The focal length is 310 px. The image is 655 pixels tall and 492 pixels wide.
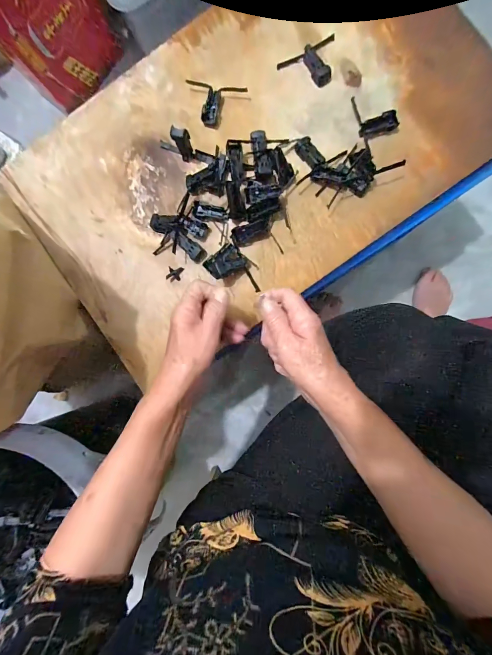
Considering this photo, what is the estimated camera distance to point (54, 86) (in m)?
0.668

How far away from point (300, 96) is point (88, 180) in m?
0.317

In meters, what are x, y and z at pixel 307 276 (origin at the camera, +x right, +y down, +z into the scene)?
(0.084, -0.070, 0.422)

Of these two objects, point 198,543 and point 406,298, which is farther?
point 406,298

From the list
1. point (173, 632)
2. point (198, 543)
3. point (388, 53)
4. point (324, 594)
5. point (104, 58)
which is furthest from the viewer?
point (104, 58)

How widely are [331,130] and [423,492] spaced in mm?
440

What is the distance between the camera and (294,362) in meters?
0.285

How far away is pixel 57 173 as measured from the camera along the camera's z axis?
442 millimetres

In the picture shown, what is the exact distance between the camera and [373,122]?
1.323ft

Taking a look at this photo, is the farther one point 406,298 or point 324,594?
point 406,298

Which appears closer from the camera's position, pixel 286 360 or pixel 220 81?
pixel 286 360

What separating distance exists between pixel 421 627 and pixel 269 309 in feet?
0.884

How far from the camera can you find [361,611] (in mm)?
232

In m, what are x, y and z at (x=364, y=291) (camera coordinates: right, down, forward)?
(0.290, -0.088, 0.756)

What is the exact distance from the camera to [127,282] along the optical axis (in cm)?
43.5

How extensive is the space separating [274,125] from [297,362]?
0.338 m

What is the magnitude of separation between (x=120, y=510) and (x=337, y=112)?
53.8 centimetres

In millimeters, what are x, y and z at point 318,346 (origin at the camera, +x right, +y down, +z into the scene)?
(68, 17, 289)

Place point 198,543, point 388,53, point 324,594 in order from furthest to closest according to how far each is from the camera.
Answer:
point 388,53 → point 198,543 → point 324,594

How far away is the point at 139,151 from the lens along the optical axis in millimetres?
434

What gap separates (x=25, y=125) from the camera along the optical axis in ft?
2.641

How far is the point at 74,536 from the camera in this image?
276 mm

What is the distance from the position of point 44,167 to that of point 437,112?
0.542m
